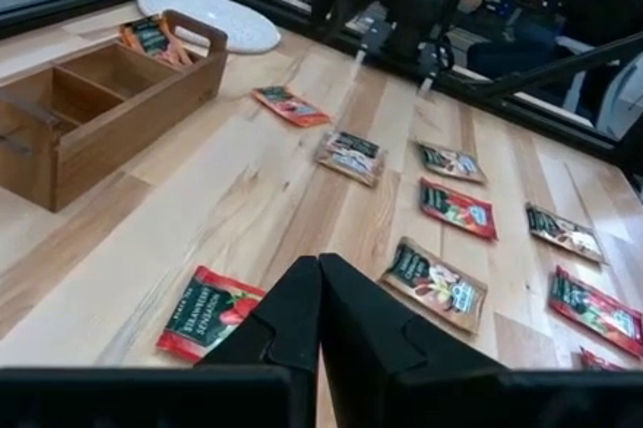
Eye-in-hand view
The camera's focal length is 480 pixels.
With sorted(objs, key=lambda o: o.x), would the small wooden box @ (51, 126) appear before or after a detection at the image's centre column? before
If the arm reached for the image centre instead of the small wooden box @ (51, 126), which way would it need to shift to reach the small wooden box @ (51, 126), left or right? left
